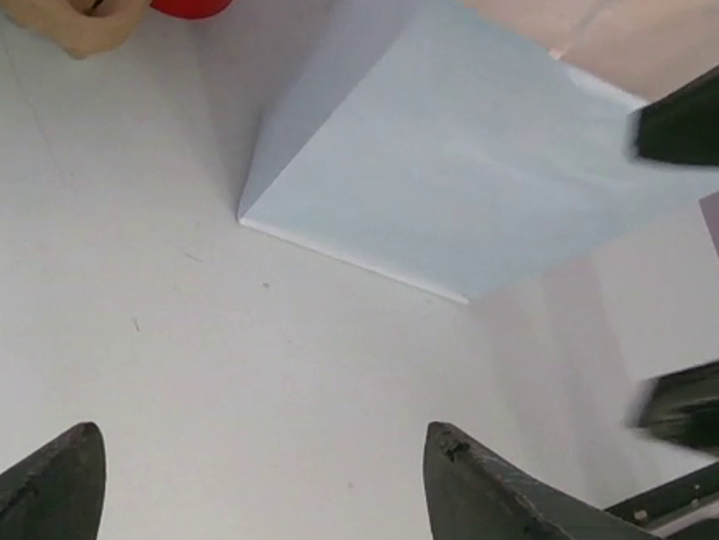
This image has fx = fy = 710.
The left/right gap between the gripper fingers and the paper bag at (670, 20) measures 24.2 centimeters to the right.
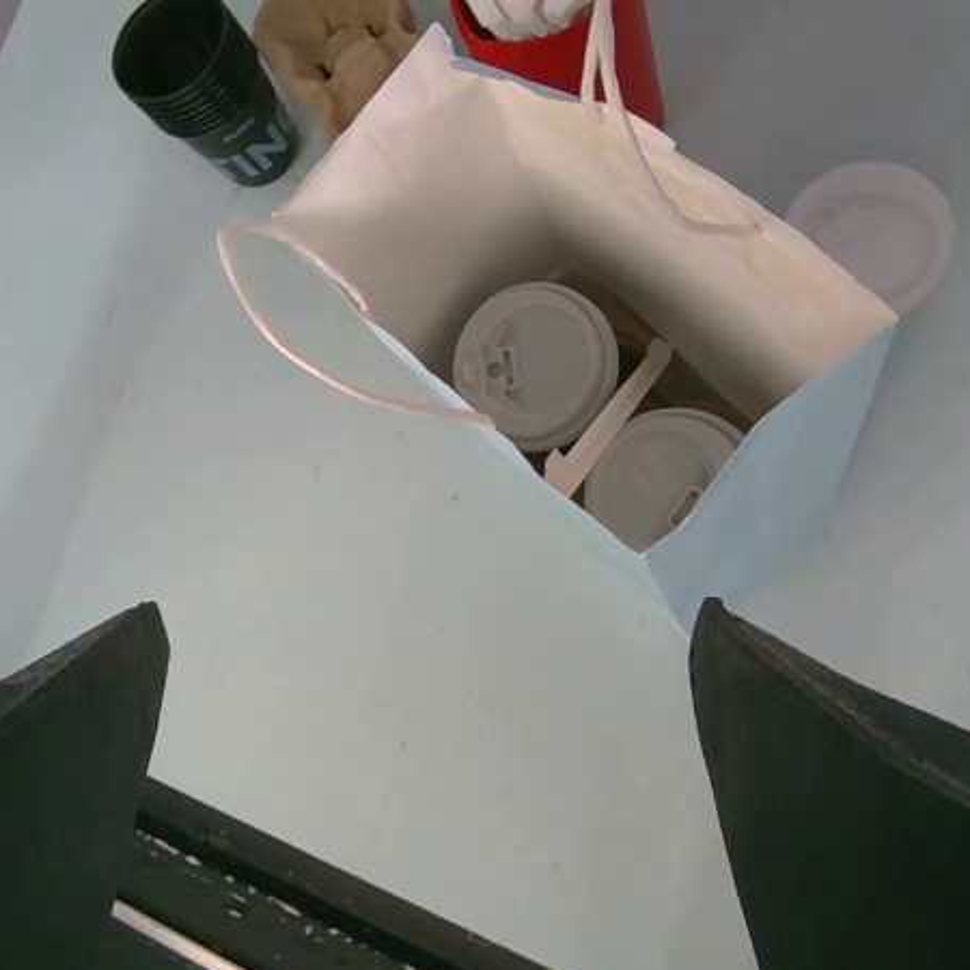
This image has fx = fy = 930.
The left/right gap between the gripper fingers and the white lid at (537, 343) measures 5.7 centimeters to the right.
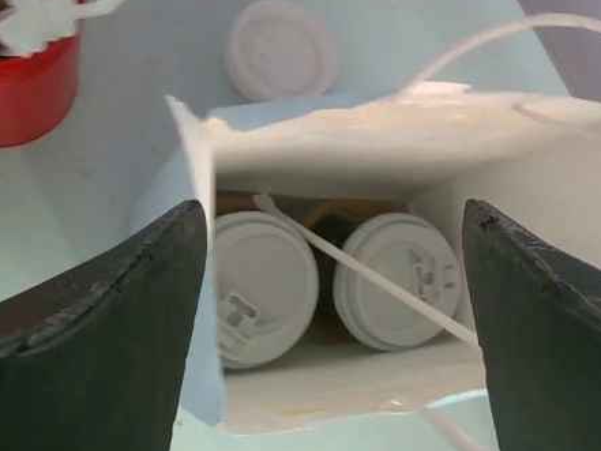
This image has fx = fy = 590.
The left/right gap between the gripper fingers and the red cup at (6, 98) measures 18.1 centimeters to the left.
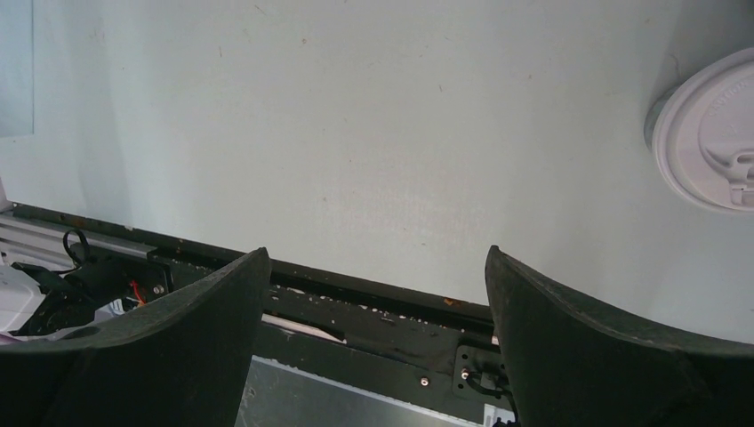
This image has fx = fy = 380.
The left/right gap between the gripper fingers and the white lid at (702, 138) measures 17.8 centimeters to the right.
